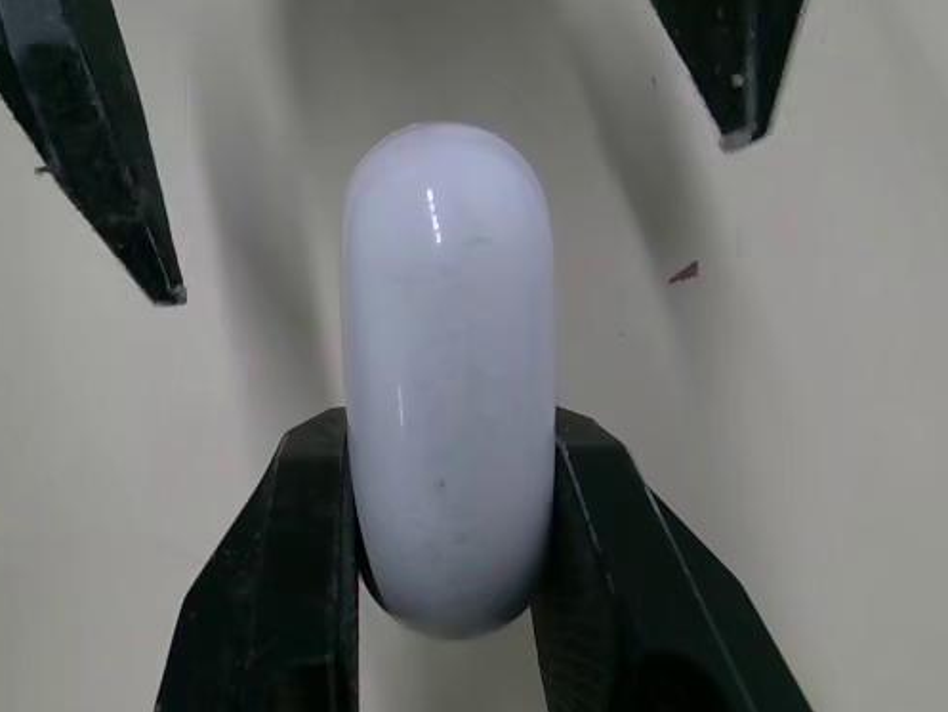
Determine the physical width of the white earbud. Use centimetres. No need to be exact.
2 centimetres
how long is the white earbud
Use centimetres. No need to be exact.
5 centimetres
